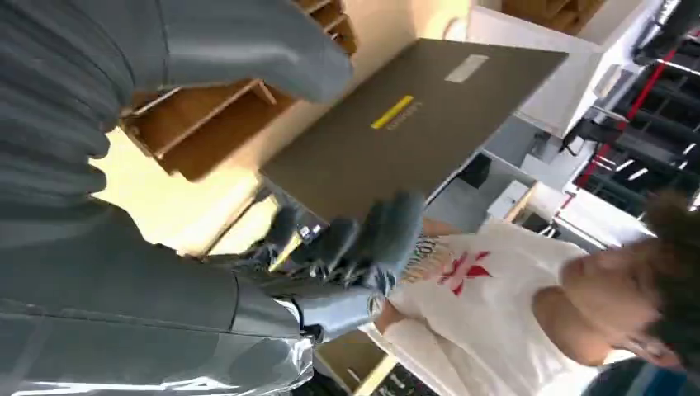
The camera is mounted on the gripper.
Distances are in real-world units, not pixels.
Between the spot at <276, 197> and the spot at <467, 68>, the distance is 334 millimetres.
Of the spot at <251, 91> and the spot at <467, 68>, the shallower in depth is the spot at <251, 91>.
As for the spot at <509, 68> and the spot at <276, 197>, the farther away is the spot at <276, 197>.
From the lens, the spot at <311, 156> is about 480 millimetres away.
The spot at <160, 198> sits 415 millimetres from the camera.
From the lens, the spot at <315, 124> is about 531 millimetres away.
